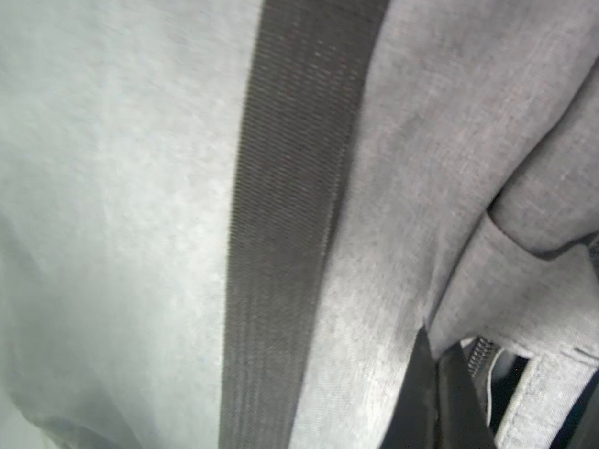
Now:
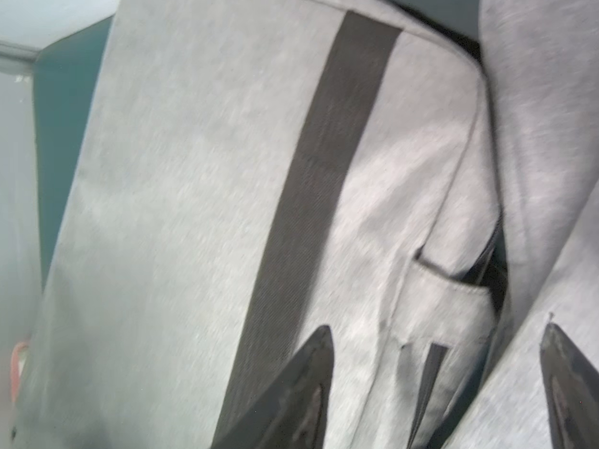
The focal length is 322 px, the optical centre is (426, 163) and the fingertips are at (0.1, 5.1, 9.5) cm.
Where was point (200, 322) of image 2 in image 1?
[175, 283]
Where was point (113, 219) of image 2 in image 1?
[27, 135]
